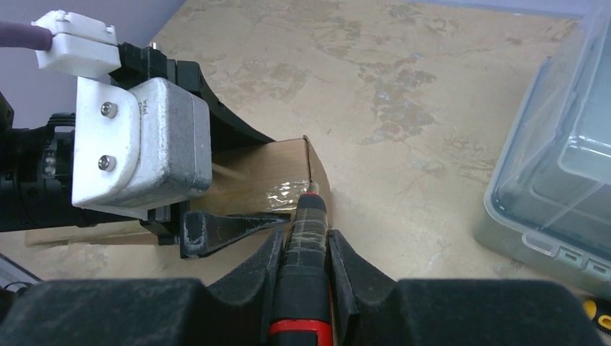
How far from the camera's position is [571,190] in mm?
216

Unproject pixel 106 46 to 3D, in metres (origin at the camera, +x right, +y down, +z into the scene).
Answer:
(-0.070, -0.045, 0.106)

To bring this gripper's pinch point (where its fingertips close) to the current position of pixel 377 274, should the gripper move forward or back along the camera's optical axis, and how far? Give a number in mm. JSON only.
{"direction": "back", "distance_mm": 58}

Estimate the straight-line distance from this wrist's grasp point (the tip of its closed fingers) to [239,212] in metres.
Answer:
0.115

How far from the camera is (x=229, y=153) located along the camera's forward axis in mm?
266

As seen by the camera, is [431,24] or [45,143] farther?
[431,24]

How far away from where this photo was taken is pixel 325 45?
58.0 centimetres

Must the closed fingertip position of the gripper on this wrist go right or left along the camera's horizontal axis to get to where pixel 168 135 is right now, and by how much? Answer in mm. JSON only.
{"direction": "left", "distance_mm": 47}

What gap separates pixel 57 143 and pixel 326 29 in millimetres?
534

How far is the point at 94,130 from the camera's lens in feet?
0.370

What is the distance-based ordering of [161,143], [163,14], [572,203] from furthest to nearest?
1. [163,14]
2. [572,203]
3. [161,143]

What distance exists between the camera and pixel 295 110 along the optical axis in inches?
20.48

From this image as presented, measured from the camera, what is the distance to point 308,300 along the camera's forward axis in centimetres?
9.7

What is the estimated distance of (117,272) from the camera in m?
0.440

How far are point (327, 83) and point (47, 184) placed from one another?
0.438 metres

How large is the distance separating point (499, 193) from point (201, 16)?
2.283 feet

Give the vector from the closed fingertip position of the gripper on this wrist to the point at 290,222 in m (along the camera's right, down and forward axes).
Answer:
(-0.015, 0.011, 0.110)

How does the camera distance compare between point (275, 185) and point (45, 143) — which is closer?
point (45, 143)

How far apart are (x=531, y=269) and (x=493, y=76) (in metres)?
0.297

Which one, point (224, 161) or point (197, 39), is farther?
point (197, 39)

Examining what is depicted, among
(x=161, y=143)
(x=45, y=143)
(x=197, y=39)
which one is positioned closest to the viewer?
(x=161, y=143)

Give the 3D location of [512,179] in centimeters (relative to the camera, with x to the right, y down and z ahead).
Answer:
(17.3, 0.2, 26.7)

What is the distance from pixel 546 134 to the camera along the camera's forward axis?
0.228 m

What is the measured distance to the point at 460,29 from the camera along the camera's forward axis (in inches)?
21.34

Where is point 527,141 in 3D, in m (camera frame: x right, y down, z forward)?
(0.195, -0.032, 0.279)

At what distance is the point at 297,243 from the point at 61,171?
0.135 m

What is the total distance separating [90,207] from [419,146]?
414mm
